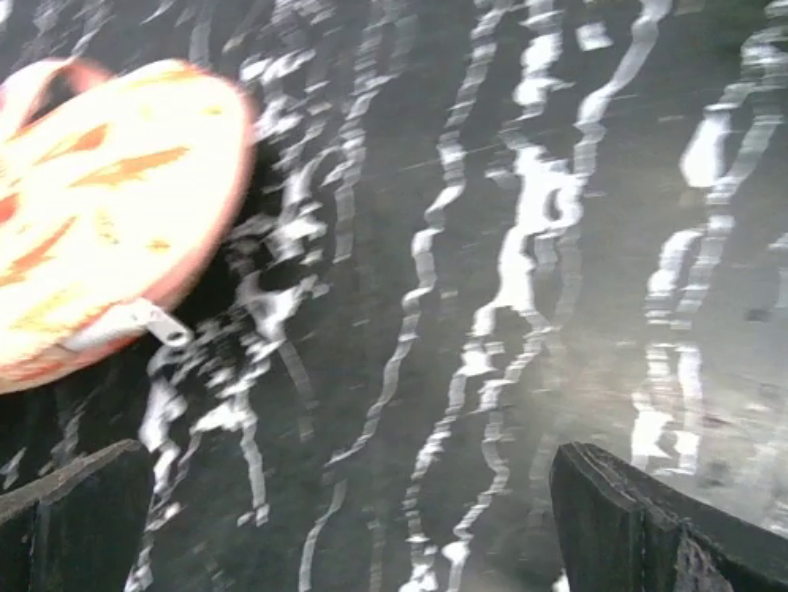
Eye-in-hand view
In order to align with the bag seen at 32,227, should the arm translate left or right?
Left, as far as I can tell.
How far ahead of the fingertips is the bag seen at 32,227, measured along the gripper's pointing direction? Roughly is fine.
11 cm in the pointing direction.
